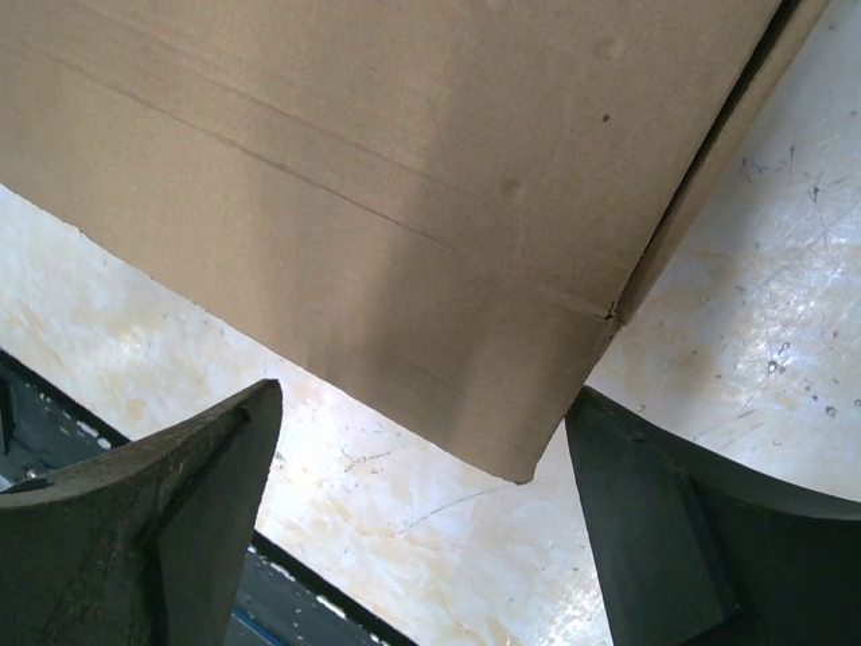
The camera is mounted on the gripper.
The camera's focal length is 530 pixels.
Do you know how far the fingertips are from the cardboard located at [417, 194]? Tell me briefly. The fingertips are 5.6 cm from the cardboard located at [417, 194].
